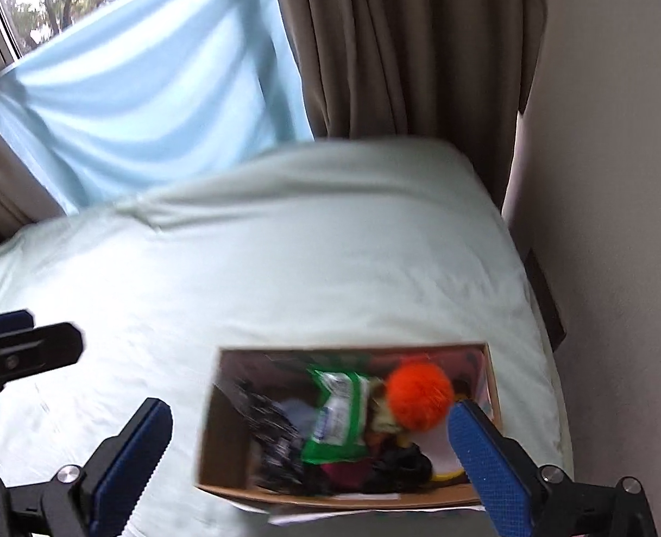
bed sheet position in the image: (252, 264)
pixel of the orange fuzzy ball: (417, 392)
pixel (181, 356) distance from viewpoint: 18.7 inches
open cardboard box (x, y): (219, 427)
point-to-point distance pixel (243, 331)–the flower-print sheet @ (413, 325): flower-print sheet not found
